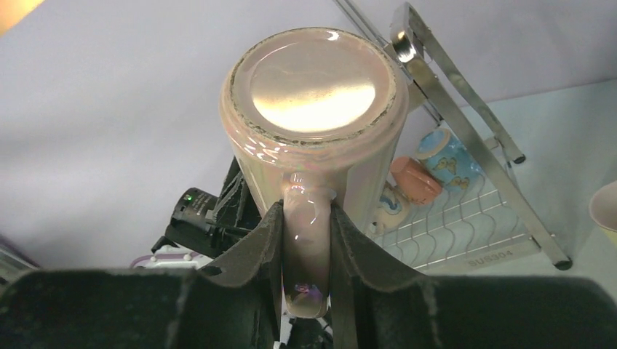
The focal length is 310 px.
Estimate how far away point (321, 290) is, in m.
0.12
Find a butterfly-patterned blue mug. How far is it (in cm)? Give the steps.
Location: (442, 154)
Opposite edges: (426, 135), (470, 186)
Size in pixels = √((470 - 426)² + (186 - 135)²) = 67 px
Actual size ≈ 13.7 cm
Distance from the camera = focal length · actual size / size in pixels = 310 · 13.7 / 67 = 63.4 cm
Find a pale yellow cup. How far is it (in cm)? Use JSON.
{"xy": [602, 203], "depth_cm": 37.4}
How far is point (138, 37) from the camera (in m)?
0.74
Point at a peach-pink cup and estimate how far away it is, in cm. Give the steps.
Location: (414, 179)
Opposite edges: (402, 191), (425, 169)
Size in pixels = √((425 - 402)² + (191 - 169)²) = 32 px
Actual size ≈ 7.0 cm
Distance from the camera = focal length · actual size / size in pixels = 310 · 7.0 / 32 = 67.8 cm
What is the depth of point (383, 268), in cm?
7.6
